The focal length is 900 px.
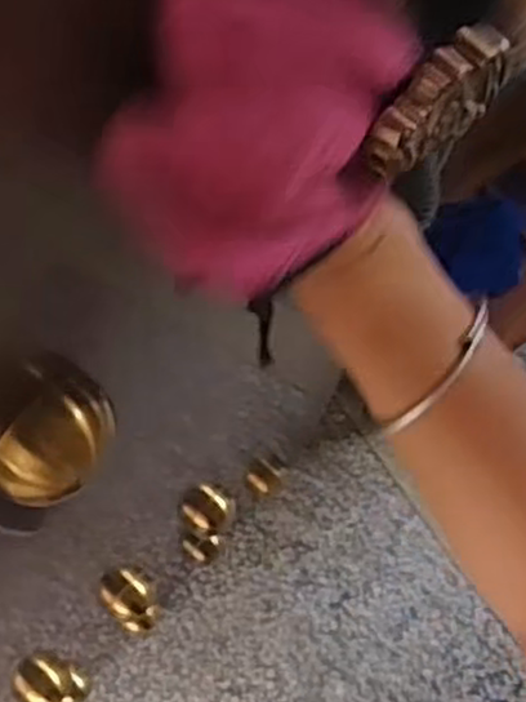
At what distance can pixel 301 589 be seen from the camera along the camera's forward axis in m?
1.47

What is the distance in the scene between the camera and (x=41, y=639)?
4.642 feet

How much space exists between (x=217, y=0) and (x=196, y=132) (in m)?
0.03

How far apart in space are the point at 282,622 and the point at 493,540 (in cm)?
113.6

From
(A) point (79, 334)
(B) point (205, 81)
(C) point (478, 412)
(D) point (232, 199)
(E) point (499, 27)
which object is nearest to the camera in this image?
(B) point (205, 81)

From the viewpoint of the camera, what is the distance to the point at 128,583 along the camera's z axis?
36.83 inches

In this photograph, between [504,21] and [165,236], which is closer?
[165,236]

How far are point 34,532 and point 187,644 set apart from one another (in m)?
0.32

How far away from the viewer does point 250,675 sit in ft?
4.62

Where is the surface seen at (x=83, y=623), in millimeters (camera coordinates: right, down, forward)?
(-295, 449, 1427)

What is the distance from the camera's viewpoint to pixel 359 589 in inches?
58.26

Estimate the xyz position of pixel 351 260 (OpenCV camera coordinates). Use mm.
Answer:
(31, -32, 333)

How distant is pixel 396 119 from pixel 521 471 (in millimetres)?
147

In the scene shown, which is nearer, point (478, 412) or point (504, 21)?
point (504, 21)

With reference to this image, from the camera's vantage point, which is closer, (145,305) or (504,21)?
(504,21)

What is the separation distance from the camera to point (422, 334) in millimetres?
341

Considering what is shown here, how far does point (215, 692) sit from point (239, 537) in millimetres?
251

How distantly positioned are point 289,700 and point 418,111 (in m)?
1.27

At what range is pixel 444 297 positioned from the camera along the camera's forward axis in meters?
0.35

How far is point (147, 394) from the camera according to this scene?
1.47m

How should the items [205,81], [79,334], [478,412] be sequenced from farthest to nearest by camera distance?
[79,334] > [478,412] > [205,81]

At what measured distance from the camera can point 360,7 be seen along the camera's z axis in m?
0.25

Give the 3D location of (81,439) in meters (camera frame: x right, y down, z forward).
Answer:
(-0.073, 0.036, 0.357)
